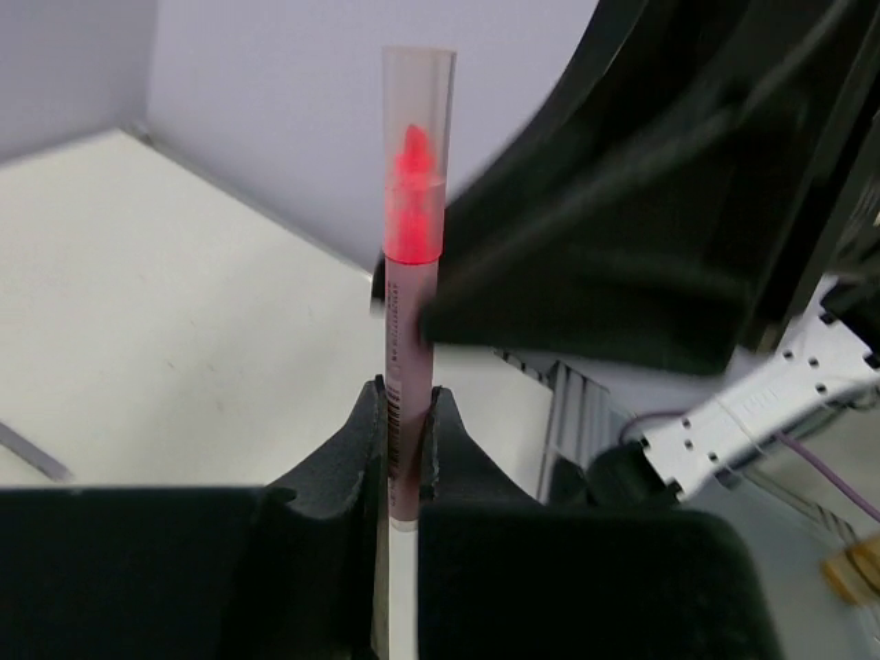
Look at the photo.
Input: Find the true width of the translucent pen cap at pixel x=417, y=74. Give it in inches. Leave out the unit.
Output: 0.5
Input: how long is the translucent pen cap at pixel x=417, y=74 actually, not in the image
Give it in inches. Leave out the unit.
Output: 1.5
